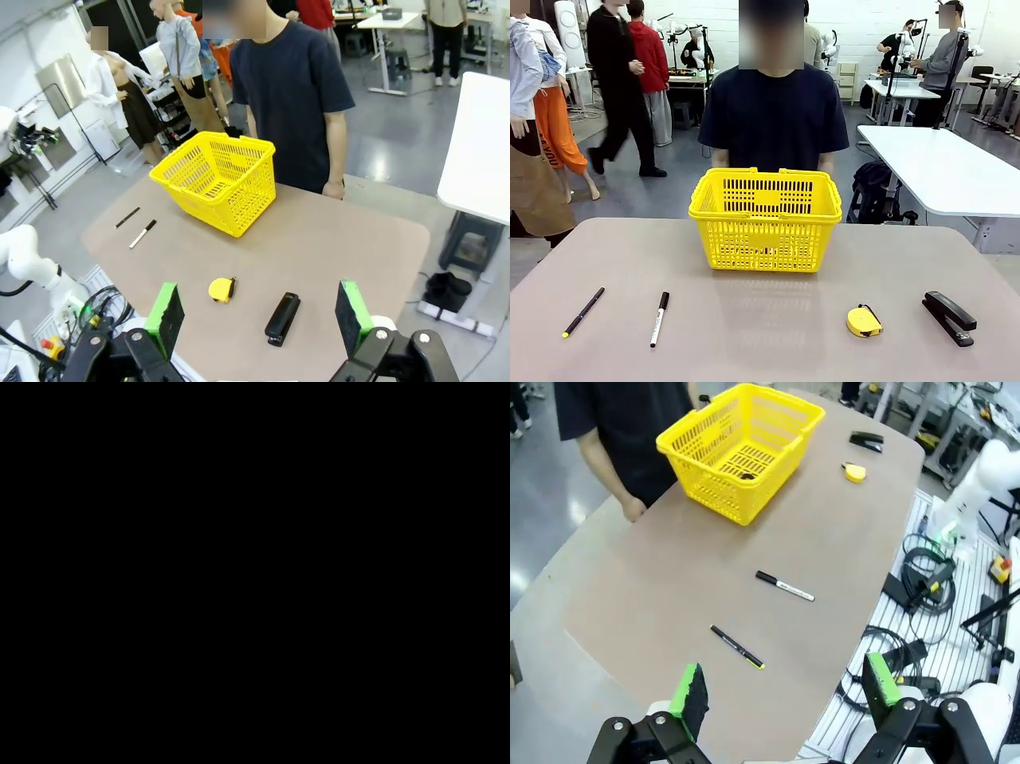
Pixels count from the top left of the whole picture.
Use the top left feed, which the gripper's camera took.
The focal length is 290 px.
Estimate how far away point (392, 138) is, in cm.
229.1
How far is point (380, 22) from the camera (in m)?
2.299
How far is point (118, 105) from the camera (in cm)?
227.2
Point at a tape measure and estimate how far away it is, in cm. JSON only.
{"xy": [221, 288], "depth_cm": 70.2}
